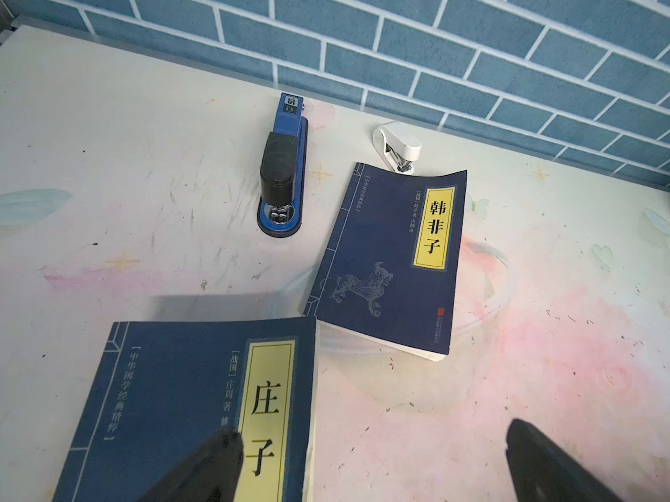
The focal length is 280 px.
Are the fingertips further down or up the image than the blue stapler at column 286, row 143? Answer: down
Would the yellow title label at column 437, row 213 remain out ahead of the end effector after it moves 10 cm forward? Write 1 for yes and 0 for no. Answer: 1
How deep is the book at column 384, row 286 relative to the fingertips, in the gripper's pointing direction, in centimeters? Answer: 16.6 cm
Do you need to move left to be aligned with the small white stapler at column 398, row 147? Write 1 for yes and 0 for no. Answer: 0
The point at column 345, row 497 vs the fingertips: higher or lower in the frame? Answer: lower
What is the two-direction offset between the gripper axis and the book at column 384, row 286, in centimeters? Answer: right 1.0 cm, down 4.7 cm
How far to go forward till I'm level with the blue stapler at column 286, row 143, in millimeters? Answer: 204 mm
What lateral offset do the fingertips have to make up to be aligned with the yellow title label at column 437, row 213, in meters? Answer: right 0.067 m
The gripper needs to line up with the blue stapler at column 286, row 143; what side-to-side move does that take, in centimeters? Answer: left 7.7 cm
